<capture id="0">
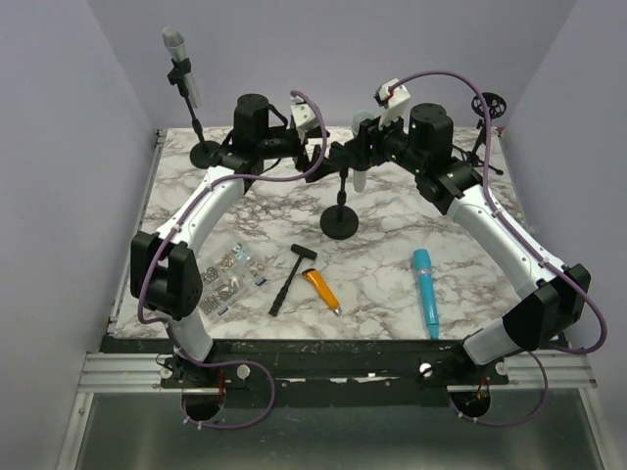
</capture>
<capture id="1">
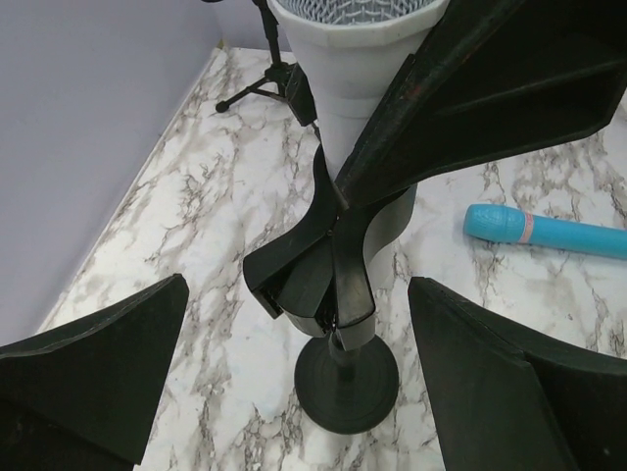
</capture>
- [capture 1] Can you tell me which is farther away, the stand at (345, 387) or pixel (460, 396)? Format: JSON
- {"answer": "stand at (345, 387)"}
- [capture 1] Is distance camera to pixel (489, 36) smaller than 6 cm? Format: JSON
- {"answer": false}
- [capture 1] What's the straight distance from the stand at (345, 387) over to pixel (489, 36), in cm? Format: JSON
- {"answer_cm": 36}
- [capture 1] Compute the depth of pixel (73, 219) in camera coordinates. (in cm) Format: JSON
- {"answer_cm": 50}
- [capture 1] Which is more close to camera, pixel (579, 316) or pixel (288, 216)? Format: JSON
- {"answer": "pixel (579, 316)"}
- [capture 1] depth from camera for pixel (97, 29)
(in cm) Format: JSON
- {"answer_cm": 48}
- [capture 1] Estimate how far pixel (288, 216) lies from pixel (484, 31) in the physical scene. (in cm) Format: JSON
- {"answer_cm": 45}
